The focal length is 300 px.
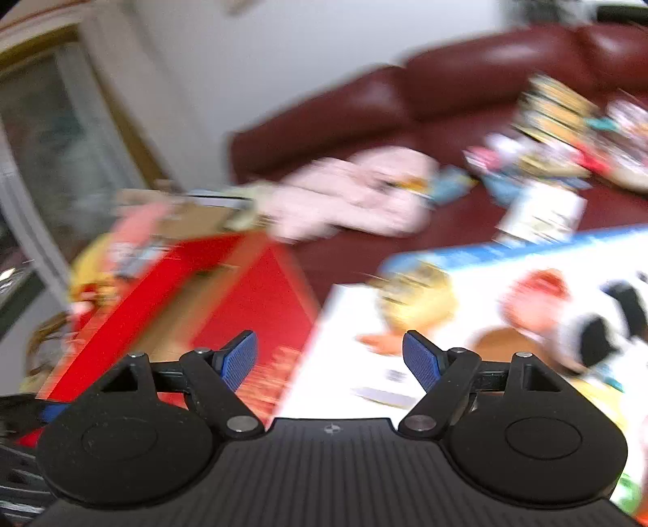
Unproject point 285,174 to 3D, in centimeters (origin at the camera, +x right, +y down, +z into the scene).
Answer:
(-20.6, -38.3, 128.3)

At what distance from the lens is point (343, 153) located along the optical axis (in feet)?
3.70

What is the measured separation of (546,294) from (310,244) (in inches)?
26.26

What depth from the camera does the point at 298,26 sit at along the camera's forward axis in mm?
1104

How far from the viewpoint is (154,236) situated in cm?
120.8

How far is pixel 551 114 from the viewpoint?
67.2cm

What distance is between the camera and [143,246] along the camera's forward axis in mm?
1154

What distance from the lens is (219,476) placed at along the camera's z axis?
0.04 meters

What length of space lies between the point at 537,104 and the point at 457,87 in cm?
28.6

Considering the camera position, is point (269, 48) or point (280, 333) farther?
point (269, 48)

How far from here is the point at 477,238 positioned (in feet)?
2.02

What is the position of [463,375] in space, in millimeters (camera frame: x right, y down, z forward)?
(37, 32, 76)

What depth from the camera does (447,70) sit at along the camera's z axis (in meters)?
0.83

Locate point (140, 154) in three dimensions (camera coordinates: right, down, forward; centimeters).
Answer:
(-117.0, -65.4, 149.1)

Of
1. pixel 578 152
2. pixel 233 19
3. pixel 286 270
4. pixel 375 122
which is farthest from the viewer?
pixel 233 19

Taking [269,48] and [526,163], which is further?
[269,48]

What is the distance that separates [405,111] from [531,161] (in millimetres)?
500

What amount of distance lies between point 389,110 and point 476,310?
84.3 centimetres

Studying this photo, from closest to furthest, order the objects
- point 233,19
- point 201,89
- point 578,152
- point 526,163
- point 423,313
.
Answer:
point 423,313, point 578,152, point 526,163, point 233,19, point 201,89

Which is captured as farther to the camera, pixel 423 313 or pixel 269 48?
pixel 269 48

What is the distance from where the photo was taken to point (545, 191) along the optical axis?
0.56m

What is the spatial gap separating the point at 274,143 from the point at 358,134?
403 mm

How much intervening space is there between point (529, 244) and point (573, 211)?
0.481ft
